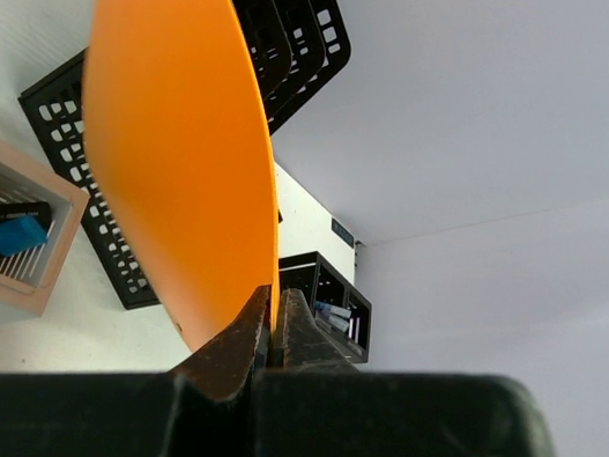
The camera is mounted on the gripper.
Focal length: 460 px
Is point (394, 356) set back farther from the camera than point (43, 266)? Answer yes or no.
Yes
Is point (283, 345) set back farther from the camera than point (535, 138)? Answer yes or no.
No
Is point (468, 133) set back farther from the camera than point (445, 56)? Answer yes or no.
Yes
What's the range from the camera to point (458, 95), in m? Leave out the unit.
0.71
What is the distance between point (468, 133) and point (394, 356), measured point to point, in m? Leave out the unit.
0.50
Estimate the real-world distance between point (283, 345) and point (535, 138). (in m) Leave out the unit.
0.81
